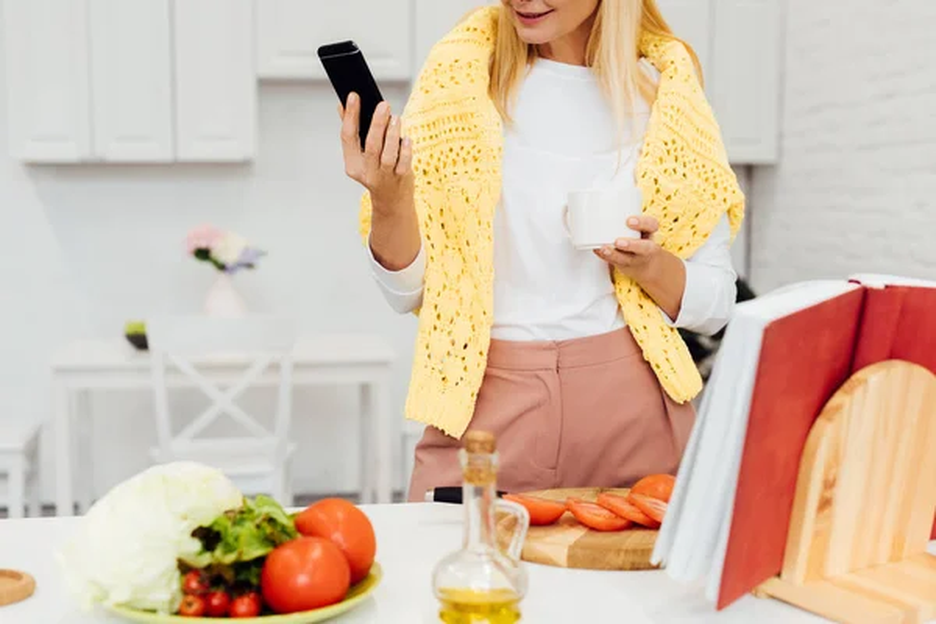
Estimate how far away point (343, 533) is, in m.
0.95
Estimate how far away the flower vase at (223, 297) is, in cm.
342.6
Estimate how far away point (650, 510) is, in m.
1.16
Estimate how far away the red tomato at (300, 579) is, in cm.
89.2
